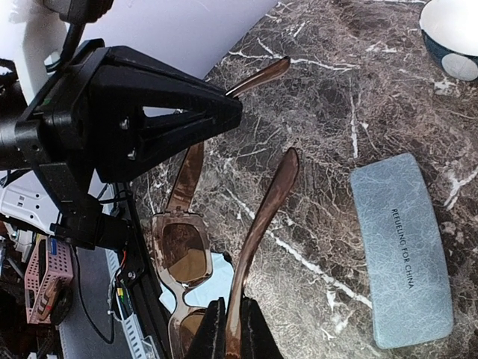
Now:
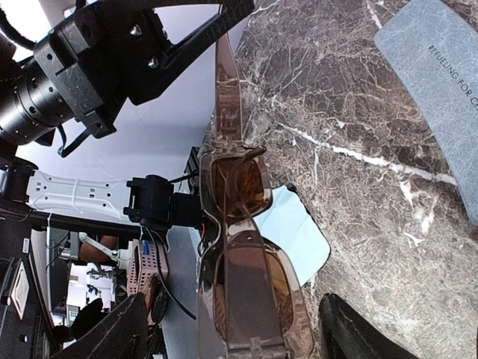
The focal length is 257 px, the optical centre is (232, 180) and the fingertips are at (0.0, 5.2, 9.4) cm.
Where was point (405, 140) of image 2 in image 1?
[342, 260]
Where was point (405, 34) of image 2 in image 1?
[379, 187]
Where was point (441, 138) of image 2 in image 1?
[373, 284]
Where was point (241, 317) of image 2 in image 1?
out of view
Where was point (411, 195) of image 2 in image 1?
[334, 303]
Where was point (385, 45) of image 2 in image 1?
[359, 187]
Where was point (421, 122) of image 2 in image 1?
[359, 251]
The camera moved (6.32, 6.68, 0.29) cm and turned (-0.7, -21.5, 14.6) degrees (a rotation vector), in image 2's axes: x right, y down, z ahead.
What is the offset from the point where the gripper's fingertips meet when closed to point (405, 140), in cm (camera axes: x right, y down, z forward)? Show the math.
Match in image 1: (342, 260)
Lens distortion: too large to triangulate
Depth by eye ≈ 16.6 cm
Right of the camera ≈ 13.5 cm
Down from the camera ≈ -3.1 cm
From the fingertips = (right, down, depth) − fingertips = (13.5, -3.1, 16.6) − (0.0, 5.2, 9.4) = (13.5, -8.3, 7.2) cm
Between the fingers? no
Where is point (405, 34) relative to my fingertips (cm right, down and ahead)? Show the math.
Match in image 1: (379, 187)
Lens distortion: too large to triangulate
Depth by eye ≈ 13.4 cm
Right of the camera ≈ 12.4 cm
Down from the camera ≈ -10.4 cm
From the fingertips = (right, down, depth) − fingertips = (12.4, -10.4, 13.4) − (0.0, 5.2, 9.4) = (12.4, -15.6, 4.0) cm
Between the fingers? no
